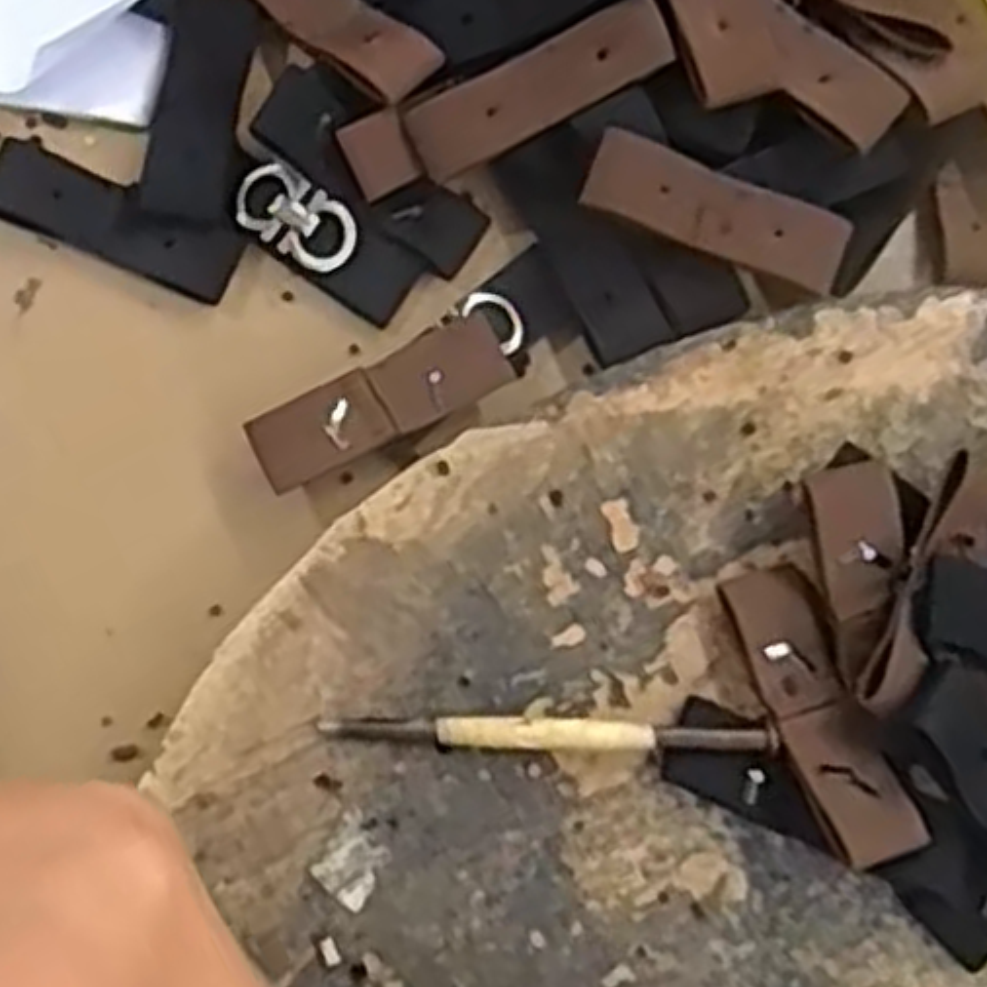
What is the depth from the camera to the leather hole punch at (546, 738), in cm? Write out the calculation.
Opposite edges: (320, 735), (773, 735)
True size parallel to the image plane ≈ 9.7 cm
Size in pixels = 773 - 320 = 453 px
Focal length ≈ 1390 px
Depth = focal length * true size / size in pixels = 1390 * 9.7 / 453 = 29.8 cm
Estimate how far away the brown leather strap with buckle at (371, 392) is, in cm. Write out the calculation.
Opposite edges: (259, 467), (522, 327)
True size parallel to the image plane ≈ 6.9 cm
Size in pixels = sqrt((522 - 259)^2 + (467 - 327)^2) = 298 px
Depth = focal length * true size / size in pixels = 1390 * 6.9 / 298 = 32.2 cm
